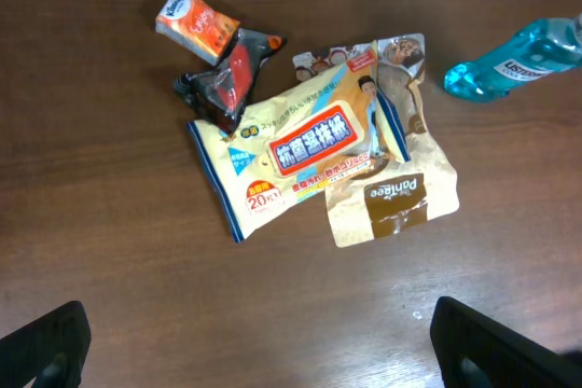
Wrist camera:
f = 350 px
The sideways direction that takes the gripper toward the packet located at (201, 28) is left.
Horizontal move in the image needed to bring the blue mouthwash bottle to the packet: left.
